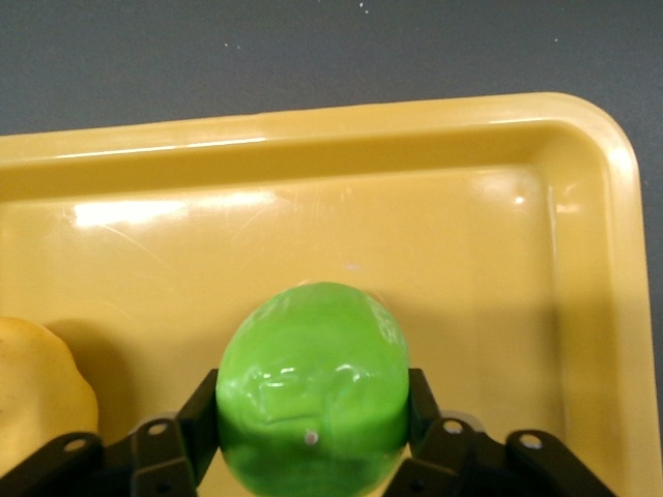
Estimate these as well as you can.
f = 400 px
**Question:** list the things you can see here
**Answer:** green rounded object, yellow lumpy object, yellow tray, black gripper fingers, dark grey surface

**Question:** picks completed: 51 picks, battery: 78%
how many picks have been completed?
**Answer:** 51 picks have been completed.

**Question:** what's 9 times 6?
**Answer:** it's 54

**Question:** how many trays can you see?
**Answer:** just one

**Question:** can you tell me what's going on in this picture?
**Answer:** a black gripper is holding a shiny green rounded object over a yellow tray, with a yellow lumpy object off to the left.

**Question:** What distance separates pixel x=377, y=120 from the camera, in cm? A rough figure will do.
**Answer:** Close to 17 centimeters.

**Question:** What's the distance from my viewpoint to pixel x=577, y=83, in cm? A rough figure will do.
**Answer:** Around 19 centimeters.

